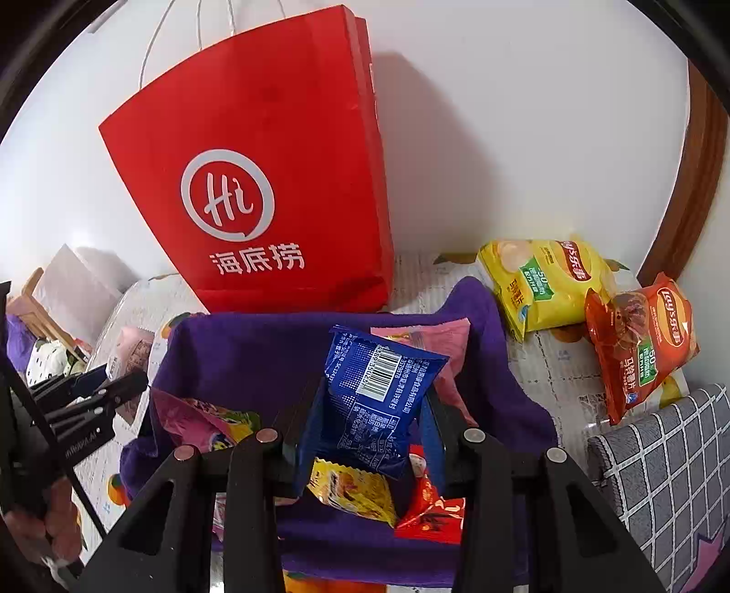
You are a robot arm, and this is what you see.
how far is it the blue snack packet at [376, 392] to the yellow chip bag at [542, 283]
[A] 21 centimeters
[B] 43 centimeters
[C] 10 centimeters
[D] 5 centimeters
A
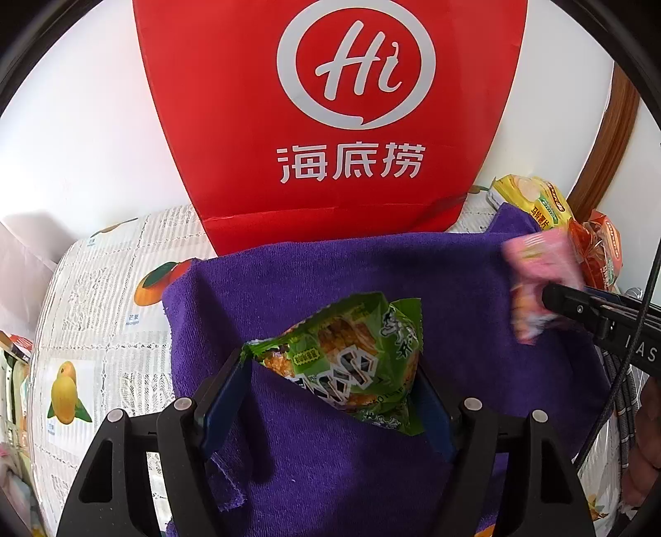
how far is it the spot at [461, 138] to the green snack packet at [346, 364]
[A] 16 centimeters
[B] 33 centimeters
[C] 4 centimeters
[D] 8 centimeters
A
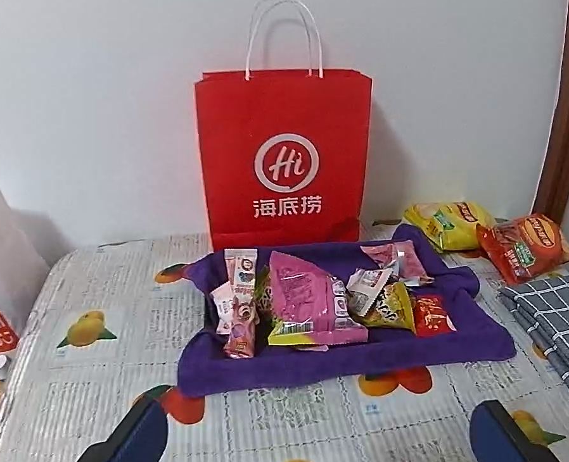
how far is it the yellow chip bag at [448, 223] to the red paper bag at [284, 160]
[A] 13 centimeters
[B] 9 centimeters
[C] 19 centimeters
[D] 29 centimeters
D
